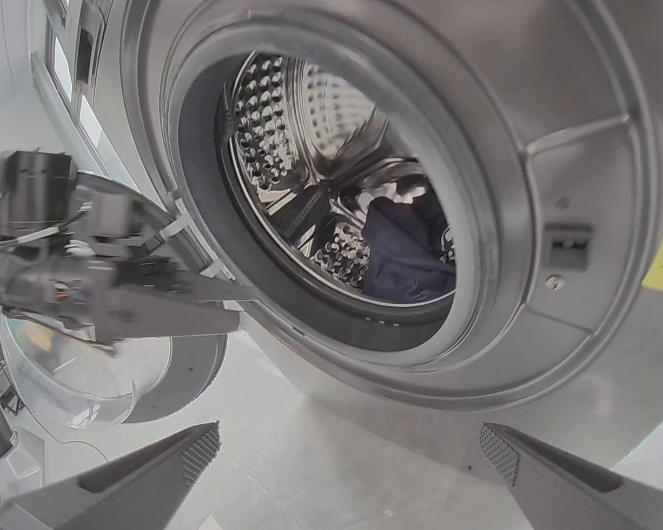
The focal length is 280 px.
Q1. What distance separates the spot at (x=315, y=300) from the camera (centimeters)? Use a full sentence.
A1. The estimated depth of the spot at (x=315, y=300) from the camera is 38.4 centimeters.

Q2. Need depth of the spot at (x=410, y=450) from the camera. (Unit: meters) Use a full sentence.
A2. Seen from the camera, the spot at (x=410, y=450) lies at a depth of 0.458 meters.

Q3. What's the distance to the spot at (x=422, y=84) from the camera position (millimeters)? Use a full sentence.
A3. Seen from the camera, the spot at (x=422, y=84) lies at a depth of 99 millimeters.

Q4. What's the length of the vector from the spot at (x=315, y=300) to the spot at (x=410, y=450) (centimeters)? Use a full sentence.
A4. The Euclidean distance from the spot at (x=315, y=300) to the spot at (x=410, y=450) measures 35.8 centimeters.

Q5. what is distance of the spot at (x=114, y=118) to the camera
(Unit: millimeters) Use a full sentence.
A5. The depth of the spot at (x=114, y=118) is 271 millimeters.

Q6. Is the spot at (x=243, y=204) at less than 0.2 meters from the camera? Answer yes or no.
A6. no

